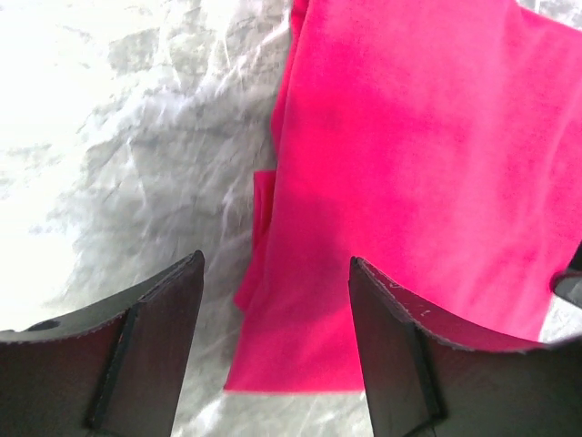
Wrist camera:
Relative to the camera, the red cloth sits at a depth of 6.4 inches.
